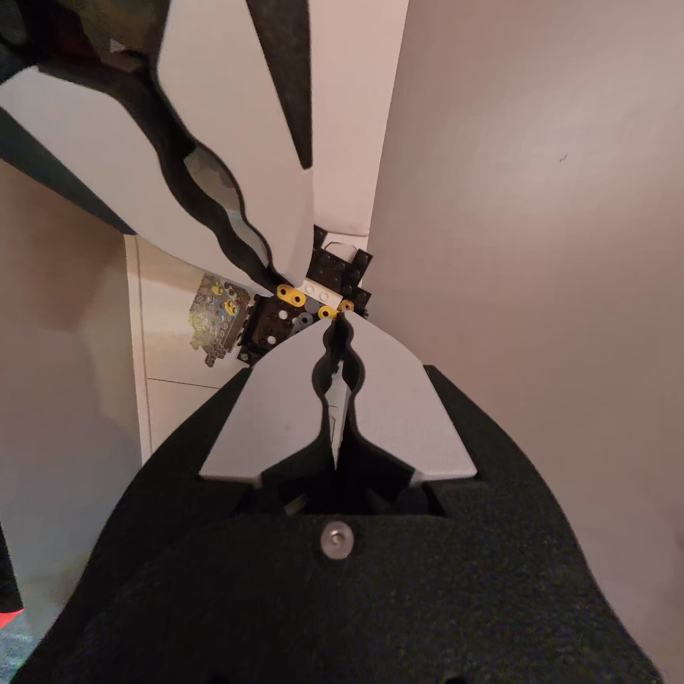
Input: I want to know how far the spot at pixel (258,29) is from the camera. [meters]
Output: 0.064
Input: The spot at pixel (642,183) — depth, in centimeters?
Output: 12.8
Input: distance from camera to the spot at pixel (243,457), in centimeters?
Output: 6.8
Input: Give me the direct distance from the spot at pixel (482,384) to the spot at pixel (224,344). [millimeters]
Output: 148
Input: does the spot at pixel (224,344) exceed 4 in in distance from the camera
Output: yep
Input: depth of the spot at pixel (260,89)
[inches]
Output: 2.8
